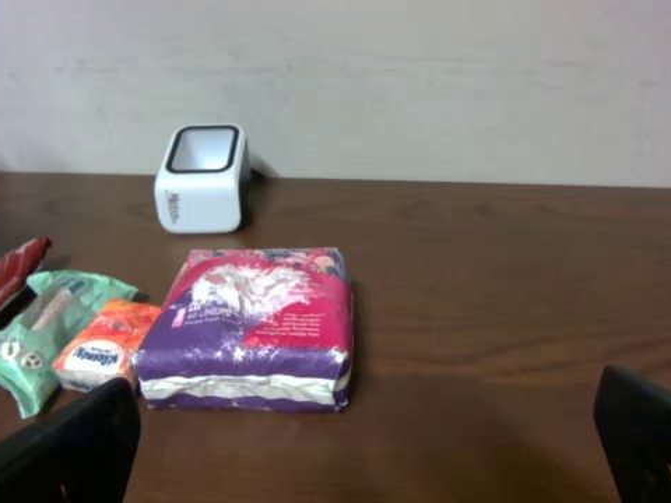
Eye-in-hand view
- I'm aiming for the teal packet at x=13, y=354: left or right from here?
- Looks like left.
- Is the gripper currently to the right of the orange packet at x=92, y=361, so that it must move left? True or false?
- True.
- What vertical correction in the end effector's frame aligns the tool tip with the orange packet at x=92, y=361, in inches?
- Go 4.4 inches down.
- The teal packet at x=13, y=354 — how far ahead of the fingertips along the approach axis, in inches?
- Around 6.3 inches to go.
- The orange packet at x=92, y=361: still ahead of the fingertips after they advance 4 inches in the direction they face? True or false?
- True.
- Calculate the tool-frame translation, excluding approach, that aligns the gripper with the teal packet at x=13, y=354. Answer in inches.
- It's 8.8 inches left and 4.3 inches down.
